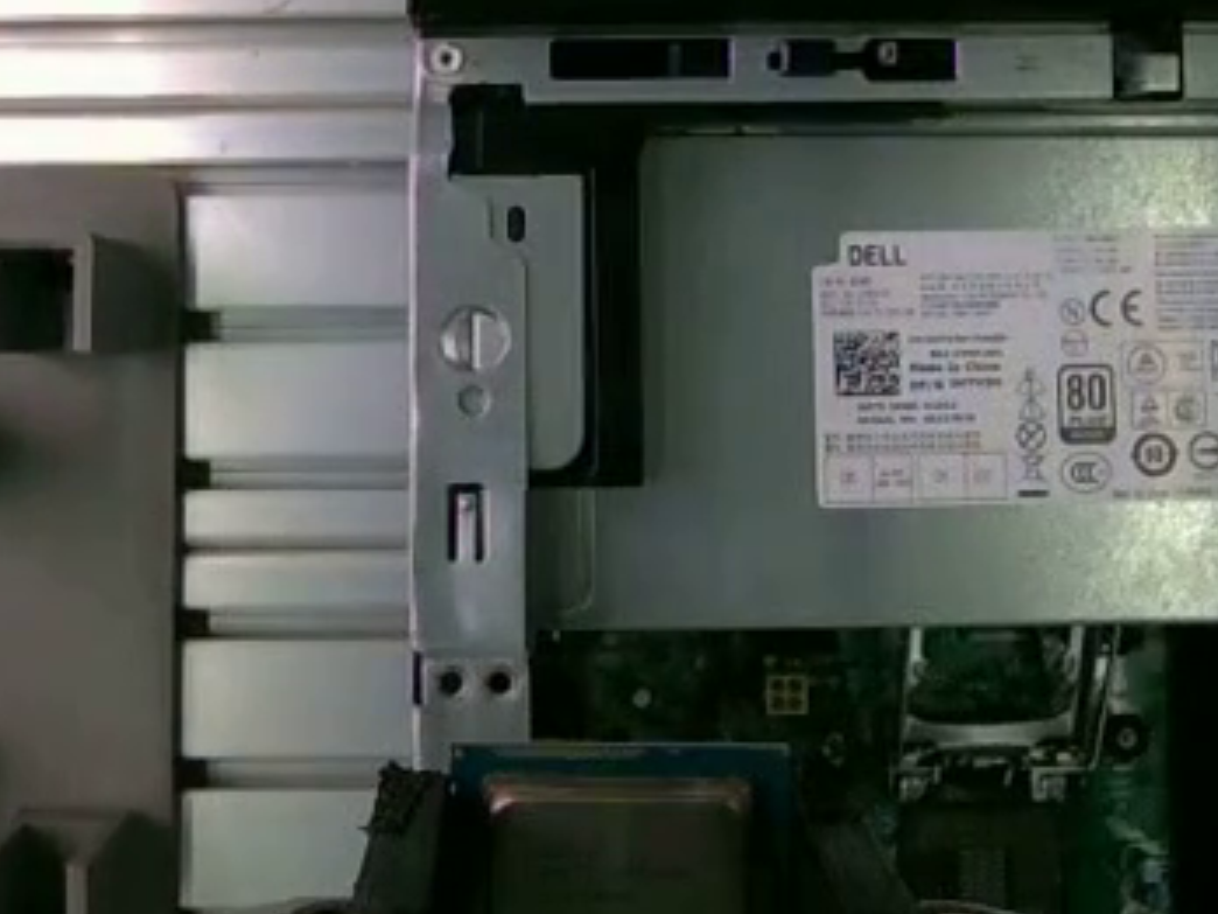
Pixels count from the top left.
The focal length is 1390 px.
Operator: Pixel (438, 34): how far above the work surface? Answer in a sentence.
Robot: Pixel (438, 34) is 16.8 centimeters above the work surface.
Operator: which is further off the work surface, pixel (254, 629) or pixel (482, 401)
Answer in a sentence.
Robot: The one that's higher is pixel (482, 401).
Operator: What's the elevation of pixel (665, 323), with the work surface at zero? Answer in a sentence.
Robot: Relative to the work surface, the height of pixel (665, 323) is 15.7 centimeters.
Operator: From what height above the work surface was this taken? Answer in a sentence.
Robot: The lens's height over the work surface is 37.2 centimeters.
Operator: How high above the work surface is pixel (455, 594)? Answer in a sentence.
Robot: Relative to the work surface, the height of pixel (455, 594) is 17.0 centimeters.
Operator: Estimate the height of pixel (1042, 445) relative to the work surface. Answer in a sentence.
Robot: Relative to the work surface, the height of pixel (1042, 445) is 15.6 centimeters.
